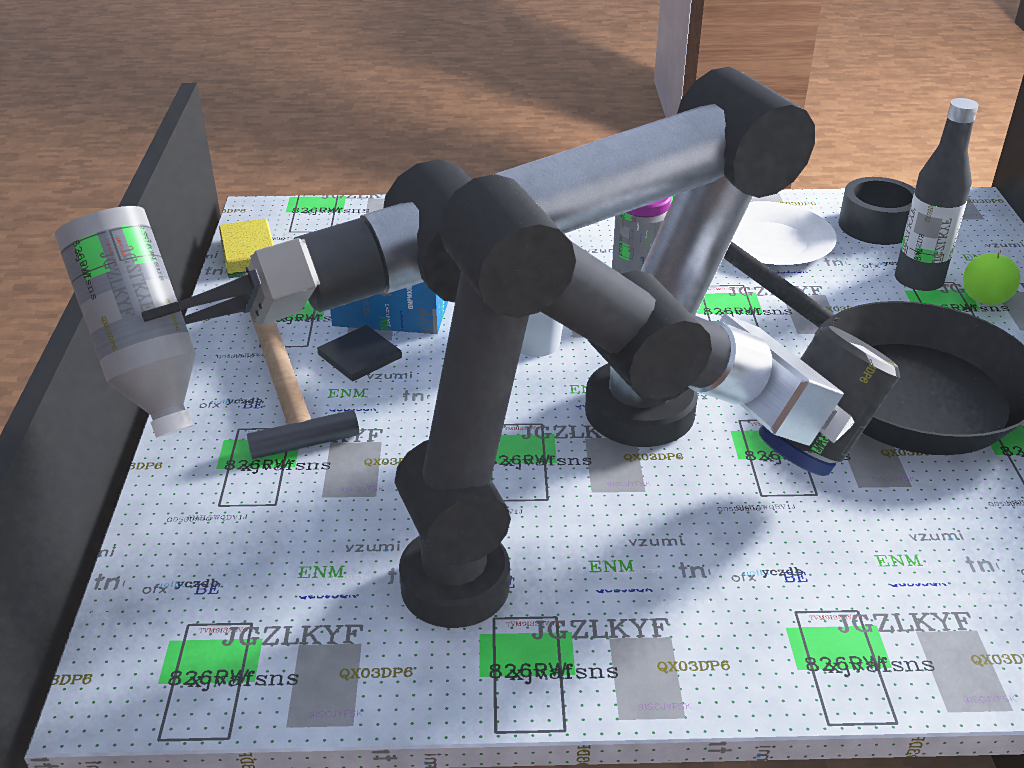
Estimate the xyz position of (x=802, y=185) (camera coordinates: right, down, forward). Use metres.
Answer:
(0.786, -0.537, 3.052)

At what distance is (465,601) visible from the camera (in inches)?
37.24

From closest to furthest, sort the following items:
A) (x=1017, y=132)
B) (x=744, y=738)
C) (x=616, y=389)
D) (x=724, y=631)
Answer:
(x=744, y=738), (x=724, y=631), (x=616, y=389), (x=1017, y=132)

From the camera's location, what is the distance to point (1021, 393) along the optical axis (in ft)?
3.911

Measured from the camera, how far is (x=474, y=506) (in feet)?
2.929

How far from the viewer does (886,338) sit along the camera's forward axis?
129.0 centimetres

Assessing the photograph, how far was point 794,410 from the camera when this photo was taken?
0.945 m

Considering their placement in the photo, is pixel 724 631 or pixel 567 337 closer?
pixel 724 631

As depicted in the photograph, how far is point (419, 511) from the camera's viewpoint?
903 millimetres

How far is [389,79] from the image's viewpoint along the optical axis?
3627 mm

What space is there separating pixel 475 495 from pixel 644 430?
299 millimetres

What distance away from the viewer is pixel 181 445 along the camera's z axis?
1156mm

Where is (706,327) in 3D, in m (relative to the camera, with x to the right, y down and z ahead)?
(0.159, -0.046, 0.924)

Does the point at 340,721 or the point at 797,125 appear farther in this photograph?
the point at 797,125

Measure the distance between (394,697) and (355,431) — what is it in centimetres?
32.5

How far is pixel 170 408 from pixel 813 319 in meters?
0.731

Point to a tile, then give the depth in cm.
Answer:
(359, 352), 126.8 cm

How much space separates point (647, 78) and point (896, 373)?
2.792 meters
